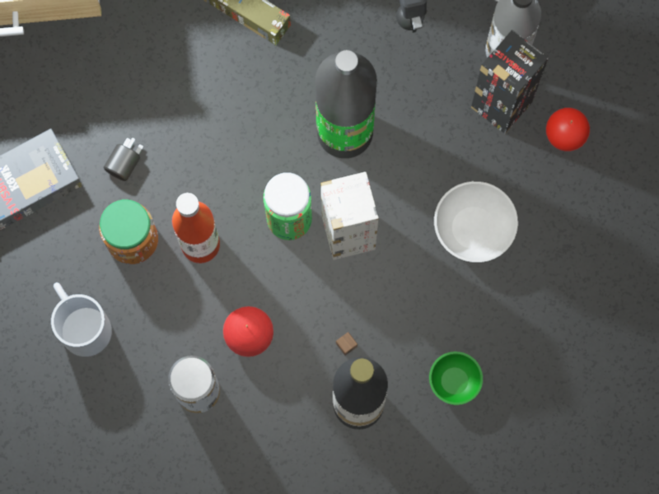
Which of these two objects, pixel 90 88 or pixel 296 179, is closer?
pixel 296 179

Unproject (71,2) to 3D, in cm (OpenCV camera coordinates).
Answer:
(-38.1, -36.1, 238.2)

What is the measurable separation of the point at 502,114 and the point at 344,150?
0.245m

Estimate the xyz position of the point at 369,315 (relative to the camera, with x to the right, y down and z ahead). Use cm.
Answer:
(6.1, 10.4, 244.8)

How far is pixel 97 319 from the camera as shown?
2444 millimetres

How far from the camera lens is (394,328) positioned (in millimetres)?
2443

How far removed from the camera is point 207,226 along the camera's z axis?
232.8 centimetres

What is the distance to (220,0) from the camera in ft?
8.289

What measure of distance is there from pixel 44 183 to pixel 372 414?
2.037ft

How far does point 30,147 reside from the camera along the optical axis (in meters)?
2.472

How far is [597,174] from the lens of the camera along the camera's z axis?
2.501m

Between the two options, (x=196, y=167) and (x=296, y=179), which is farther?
(x=196, y=167)

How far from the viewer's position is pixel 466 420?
240.9cm

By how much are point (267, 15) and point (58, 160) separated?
0.395 metres

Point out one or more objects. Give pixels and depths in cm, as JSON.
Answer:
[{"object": "block", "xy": [346, 343], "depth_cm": 241.4}, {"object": "bowl", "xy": [455, 378], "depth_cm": 242.0}]

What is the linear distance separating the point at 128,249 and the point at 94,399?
0.770 ft

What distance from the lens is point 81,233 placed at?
97.67 inches
